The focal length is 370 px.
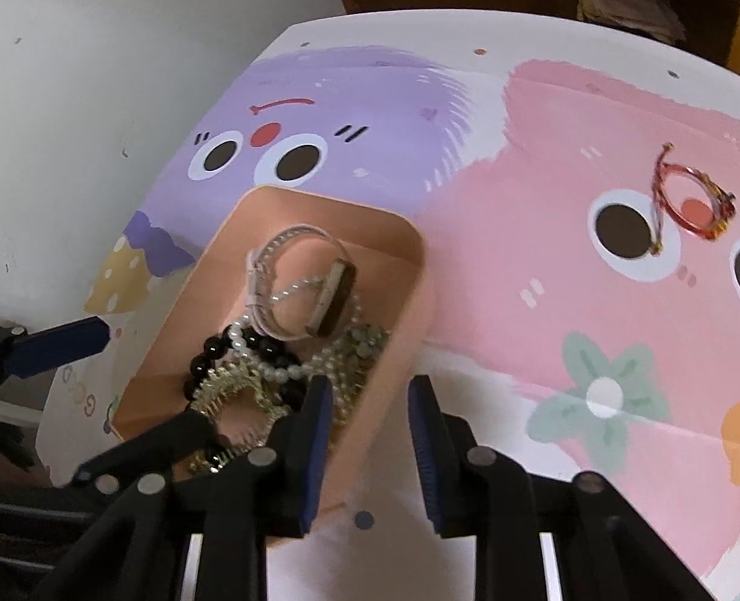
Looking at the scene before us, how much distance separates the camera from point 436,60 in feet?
0.99

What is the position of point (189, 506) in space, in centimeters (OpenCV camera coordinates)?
(-4.0, 4.6, 6.6)

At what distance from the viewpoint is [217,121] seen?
1.183 feet

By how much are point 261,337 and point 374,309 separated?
0.220 feet

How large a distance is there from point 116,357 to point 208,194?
16.6cm

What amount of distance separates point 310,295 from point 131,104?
802mm

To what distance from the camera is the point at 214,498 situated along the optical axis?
6.3 cm

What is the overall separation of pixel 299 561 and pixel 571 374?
0.17 metres

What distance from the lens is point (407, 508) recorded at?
6.38 inches

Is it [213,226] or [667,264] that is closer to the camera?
[667,264]

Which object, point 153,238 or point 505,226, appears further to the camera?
point 153,238

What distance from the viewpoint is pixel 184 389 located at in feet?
0.68

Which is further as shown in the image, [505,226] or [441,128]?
[441,128]

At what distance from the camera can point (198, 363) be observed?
0.21 m

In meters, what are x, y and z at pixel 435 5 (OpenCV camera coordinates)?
(0.260, -1.155, 1.092)

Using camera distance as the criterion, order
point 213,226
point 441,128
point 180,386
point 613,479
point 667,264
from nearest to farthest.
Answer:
1. point 613,479
2. point 667,264
3. point 180,386
4. point 441,128
5. point 213,226

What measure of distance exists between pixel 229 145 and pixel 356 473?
1.043 ft

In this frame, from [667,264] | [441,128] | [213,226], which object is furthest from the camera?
[213,226]

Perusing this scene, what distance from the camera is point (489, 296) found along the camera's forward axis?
197 mm

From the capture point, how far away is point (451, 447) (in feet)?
0.27

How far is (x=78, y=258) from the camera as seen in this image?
63.2 centimetres

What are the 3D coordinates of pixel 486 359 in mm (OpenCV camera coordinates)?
(60, 30, 183)

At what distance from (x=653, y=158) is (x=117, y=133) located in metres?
0.94
